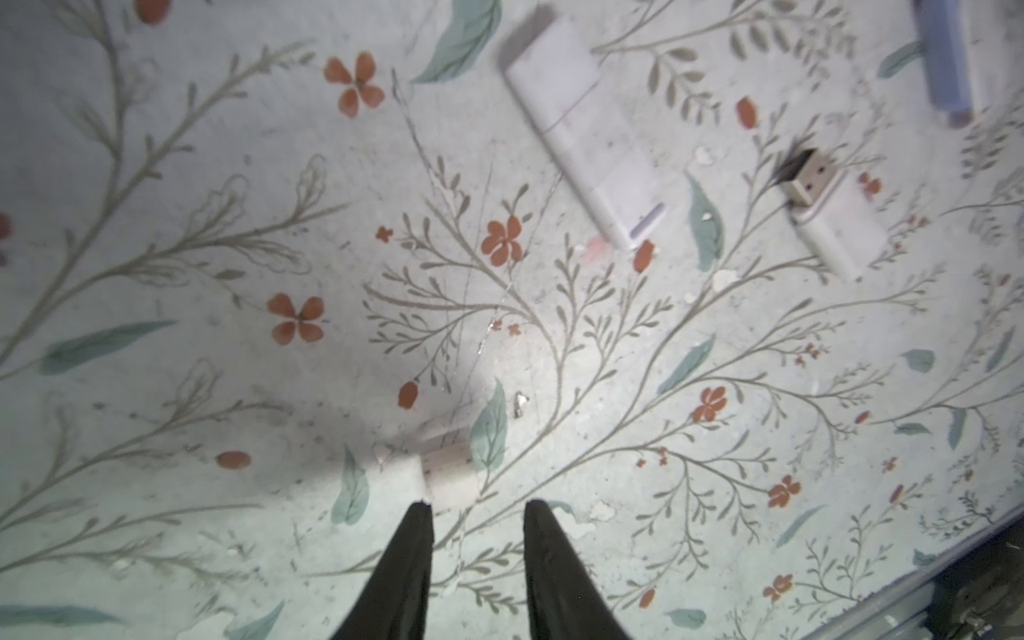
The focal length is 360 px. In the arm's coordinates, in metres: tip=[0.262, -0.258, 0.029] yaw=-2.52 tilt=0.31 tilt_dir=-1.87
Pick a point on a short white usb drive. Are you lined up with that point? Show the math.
Short white usb drive: at (567, 98)
Where the gripper would land: (470, 463)
Gap right in the picture ≈ 0.026 m
Gap up in the picture ≈ 0.100 m
Picture right, in the arm's axes = (cos(yaw), sin(yaw)) = (cos(-2.52), sin(-2.52)) = (-0.813, -0.582)
Picture up, in the arm's axes = (-sin(yaw), cos(yaw)) = (0.582, -0.813)
Move = gap right · picture right + gap up · picture up = 0.026 · (-0.813, -0.582) + 0.100 · (0.582, -0.813) = (0.037, -0.096) m
Target = tip + move = (0.262, -0.258) + (0.037, -0.096) = (0.299, -0.354) m
Length of the move = √(0.037² + (-0.096)²) = 0.103 m
Lined up (within 0.02 m)? 0.103 ≥ 0.02, so no
